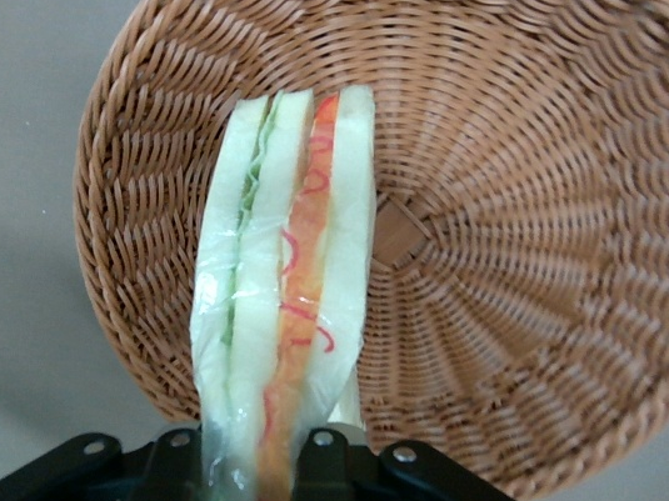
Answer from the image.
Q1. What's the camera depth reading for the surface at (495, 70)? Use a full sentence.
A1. Looking through the camera, the surface at (495, 70) is about 22.1 cm away.

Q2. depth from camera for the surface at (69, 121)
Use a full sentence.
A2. As far as I can tell, the surface at (69, 121) is 25.7 cm from the camera.

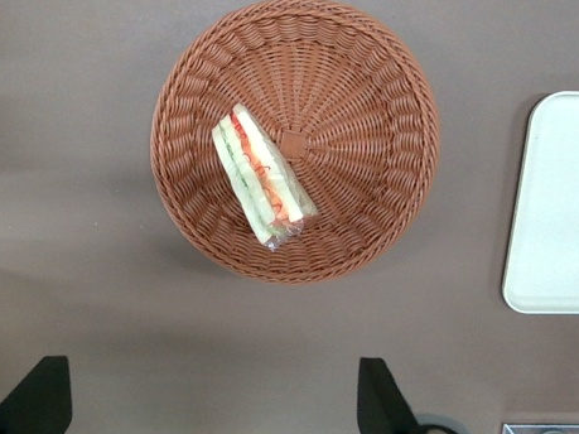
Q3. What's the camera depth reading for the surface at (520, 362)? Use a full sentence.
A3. Looking through the camera, the surface at (520, 362) is about 65.2 cm away.

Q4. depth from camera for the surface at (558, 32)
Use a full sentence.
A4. As far as I can tell, the surface at (558, 32) is 54.0 cm from the camera.

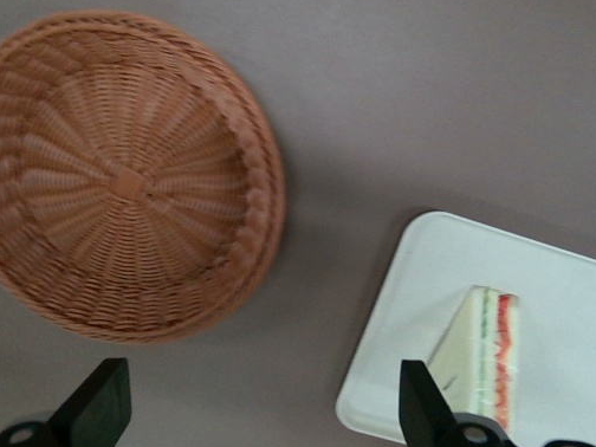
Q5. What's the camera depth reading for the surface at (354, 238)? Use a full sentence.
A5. Looking through the camera, the surface at (354, 238) is about 45.7 cm away.

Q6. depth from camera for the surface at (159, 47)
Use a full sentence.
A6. As far as I can tell, the surface at (159, 47) is 36.8 cm from the camera.

